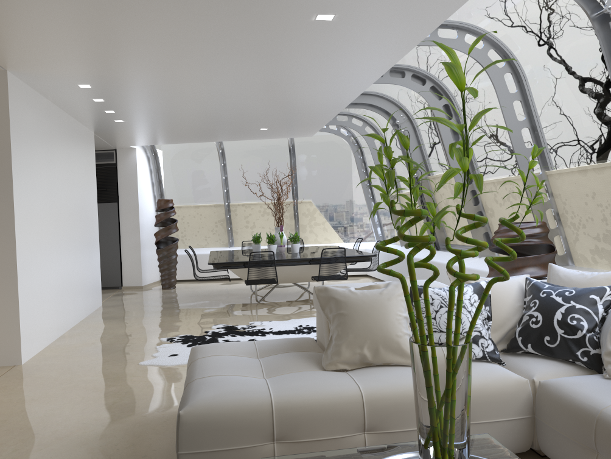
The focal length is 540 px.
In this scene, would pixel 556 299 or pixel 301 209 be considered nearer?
pixel 556 299

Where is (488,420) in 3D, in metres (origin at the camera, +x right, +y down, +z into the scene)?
(0.95, 0.99, 2.80)

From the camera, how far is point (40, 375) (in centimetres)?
493

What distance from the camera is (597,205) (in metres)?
5.04

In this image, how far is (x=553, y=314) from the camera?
3.11m

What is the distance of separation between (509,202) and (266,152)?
252 inches

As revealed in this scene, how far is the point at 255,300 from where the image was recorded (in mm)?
8954

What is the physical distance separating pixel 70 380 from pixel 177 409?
4.59ft

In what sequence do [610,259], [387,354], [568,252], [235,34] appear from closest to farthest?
[387,354]
[235,34]
[610,259]
[568,252]

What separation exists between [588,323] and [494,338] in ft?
1.77

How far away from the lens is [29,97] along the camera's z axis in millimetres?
5892

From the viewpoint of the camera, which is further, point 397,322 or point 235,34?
point 235,34

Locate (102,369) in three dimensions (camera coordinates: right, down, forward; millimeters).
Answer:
(-1913, 1313, 5077)

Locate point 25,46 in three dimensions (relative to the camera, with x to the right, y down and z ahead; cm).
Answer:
(-238, -156, 459)

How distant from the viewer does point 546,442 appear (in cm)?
276

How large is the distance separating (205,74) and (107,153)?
22.5 feet

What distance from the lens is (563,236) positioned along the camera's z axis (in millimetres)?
5717

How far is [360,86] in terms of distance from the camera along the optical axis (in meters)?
6.50

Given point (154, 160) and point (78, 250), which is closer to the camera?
point (78, 250)

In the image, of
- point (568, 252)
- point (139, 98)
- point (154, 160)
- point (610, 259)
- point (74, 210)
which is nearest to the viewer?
point (610, 259)

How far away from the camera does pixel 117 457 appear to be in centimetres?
314

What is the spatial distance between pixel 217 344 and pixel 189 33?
8.30ft

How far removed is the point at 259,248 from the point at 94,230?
2717 millimetres
